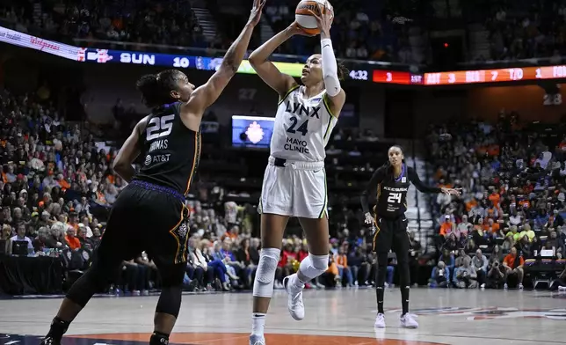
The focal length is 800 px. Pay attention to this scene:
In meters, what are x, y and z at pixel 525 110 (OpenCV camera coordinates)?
(9.68, -2.48, 31.95)

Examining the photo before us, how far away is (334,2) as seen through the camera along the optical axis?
3192 centimetres

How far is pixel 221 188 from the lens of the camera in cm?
2556

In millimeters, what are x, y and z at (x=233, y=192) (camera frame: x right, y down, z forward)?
(-1660, 661, 26719)

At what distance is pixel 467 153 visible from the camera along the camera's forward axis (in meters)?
28.7

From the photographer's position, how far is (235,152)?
1126 inches

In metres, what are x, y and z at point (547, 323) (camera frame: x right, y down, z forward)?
(2.95, 1.69, 8.94)

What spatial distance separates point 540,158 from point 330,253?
9403 millimetres

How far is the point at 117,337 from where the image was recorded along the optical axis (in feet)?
23.4

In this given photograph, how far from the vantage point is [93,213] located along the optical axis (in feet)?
64.6

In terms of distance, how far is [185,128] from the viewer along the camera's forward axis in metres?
5.20

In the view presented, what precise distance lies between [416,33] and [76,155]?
15.6 m

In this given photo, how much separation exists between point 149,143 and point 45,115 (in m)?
19.2

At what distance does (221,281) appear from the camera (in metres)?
18.6

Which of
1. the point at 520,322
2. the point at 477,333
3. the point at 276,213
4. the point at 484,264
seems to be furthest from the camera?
the point at 484,264

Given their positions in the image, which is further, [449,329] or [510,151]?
[510,151]

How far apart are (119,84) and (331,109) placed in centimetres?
2423

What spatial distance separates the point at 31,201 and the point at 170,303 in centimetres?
1410

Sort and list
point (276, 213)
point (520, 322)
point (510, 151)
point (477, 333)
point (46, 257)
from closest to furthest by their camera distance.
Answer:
1. point (276, 213)
2. point (477, 333)
3. point (520, 322)
4. point (46, 257)
5. point (510, 151)

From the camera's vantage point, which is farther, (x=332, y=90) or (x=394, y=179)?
(x=394, y=179)

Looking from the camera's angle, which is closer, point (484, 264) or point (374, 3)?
point (484, 264)

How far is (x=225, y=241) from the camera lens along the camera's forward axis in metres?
19.4

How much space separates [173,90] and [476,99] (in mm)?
28894
